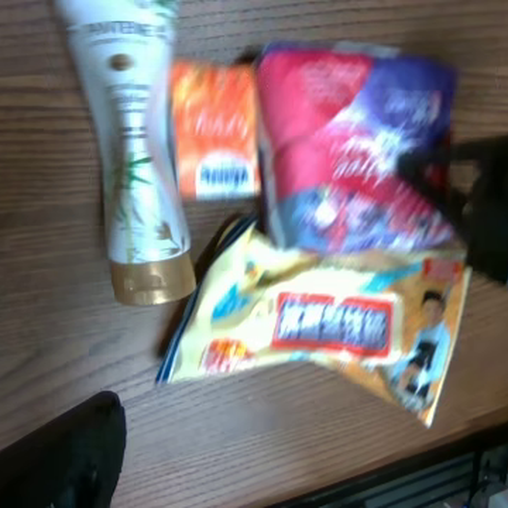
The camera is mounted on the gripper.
Q: If we cropped this photo down to only its left half, would the Pantene tube at (119, 28) still be in it?
1: yes
2: no
A: 1
Q: If you ran np.fliplr on the photo, which side would the Pantene tube at (119, 28) appear on, left or right?
1: right
2: left
A: 1
